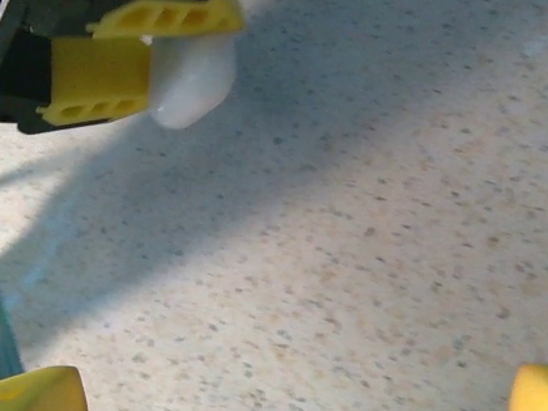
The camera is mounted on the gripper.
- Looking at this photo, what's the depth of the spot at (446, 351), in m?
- 0.169 metres
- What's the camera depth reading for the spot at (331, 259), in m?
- 0.208 metres
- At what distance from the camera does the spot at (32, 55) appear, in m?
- 0.192 metres
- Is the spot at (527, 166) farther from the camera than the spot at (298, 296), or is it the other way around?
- the spot at (298, 296)
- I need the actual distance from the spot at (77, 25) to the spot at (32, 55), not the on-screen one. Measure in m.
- 0.048 metres
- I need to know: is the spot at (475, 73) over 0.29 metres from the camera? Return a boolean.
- false
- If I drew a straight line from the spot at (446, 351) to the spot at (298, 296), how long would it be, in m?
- 0.064 metres
